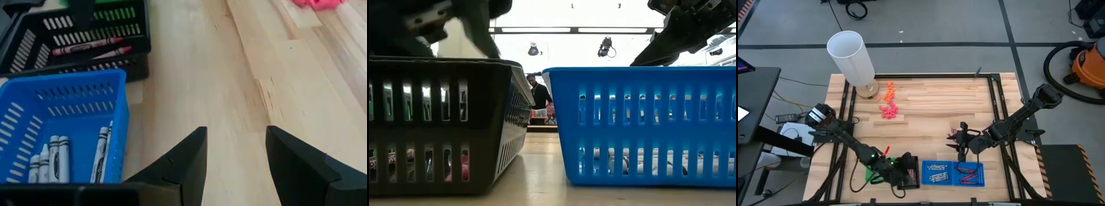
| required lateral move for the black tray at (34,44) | left |
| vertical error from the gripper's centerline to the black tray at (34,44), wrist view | up by 1.5 cm |
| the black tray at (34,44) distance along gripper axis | 19.2 cm |
